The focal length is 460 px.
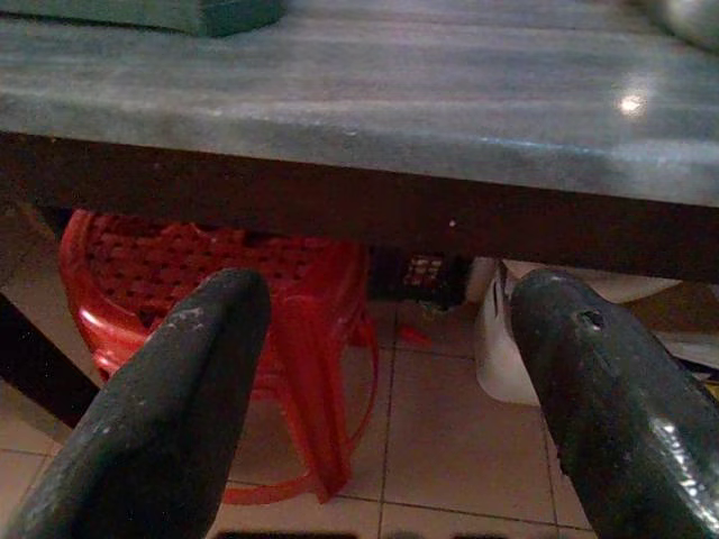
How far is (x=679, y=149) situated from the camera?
0.462 feet

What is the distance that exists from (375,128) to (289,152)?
3.0cm

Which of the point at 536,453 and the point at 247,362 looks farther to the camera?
the point at 536,453

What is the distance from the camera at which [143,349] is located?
6.8 centimetres

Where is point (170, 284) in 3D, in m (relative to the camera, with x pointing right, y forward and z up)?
(-0.173, 0.403, -0.010)

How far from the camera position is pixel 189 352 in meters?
0.067

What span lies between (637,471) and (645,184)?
11.3 centimetres

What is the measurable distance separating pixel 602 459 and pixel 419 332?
2.999 ft

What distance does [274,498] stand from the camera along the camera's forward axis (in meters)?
0.686

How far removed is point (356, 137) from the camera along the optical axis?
5.74 inches

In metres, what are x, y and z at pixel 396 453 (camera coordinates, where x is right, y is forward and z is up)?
(0.054, 0.818, -0.322)

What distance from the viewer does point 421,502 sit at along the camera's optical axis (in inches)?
30.36

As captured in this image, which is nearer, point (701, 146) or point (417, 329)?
point (701, 146)

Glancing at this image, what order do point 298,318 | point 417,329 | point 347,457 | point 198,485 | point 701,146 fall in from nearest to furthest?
1. point 198,485
2. point 701,146
3. point 298,318
4. point 347,457
5. point 417,329

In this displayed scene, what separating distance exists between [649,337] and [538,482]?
851mm

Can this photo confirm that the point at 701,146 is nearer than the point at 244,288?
No

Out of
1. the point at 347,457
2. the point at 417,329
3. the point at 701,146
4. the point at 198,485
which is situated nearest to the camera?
the point at 198,485

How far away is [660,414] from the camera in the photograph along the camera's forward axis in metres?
0.060

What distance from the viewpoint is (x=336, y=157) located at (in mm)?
151

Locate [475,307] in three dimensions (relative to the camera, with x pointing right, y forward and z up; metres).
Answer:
(0.245, 1.024, -0.077)

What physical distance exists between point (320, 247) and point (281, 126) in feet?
0.971

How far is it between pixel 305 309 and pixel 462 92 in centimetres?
27.7

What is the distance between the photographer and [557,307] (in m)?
0.086
